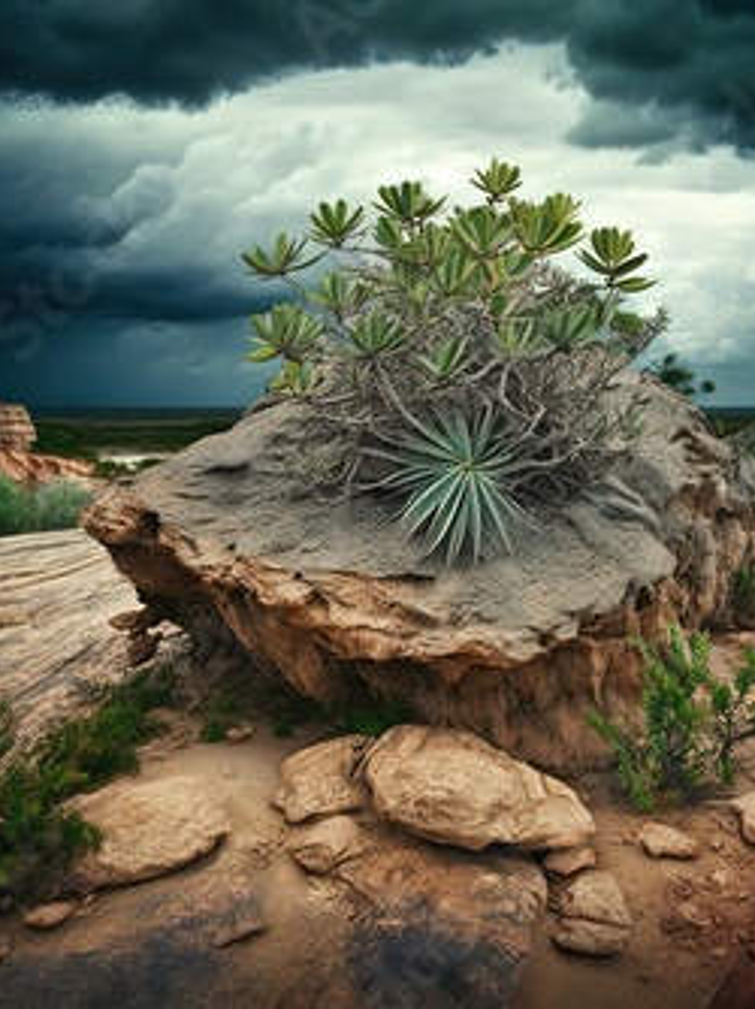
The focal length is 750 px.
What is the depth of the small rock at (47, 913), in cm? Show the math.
Edge pixels: (22, 924), (80, 904)
Physical size ≈ 34.3 cm
Size in pixels = √((80 - 22)² + (924 - 904)²) = 61 px
Distance = focal length · physical size / size in pixels = 750 · 34.3 / 61 = 421.7 cm
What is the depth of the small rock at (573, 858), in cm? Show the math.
Edge pixels: (542, 868), (598, 854)
Physical size ≈ 35.9 cm
Size in pixels = √((598 - 542)² + (868 - 854)²) = 58 px
Distance = focal length · physical size / size in pixels = 750 · 35.9 / 58 = 464.2 cm
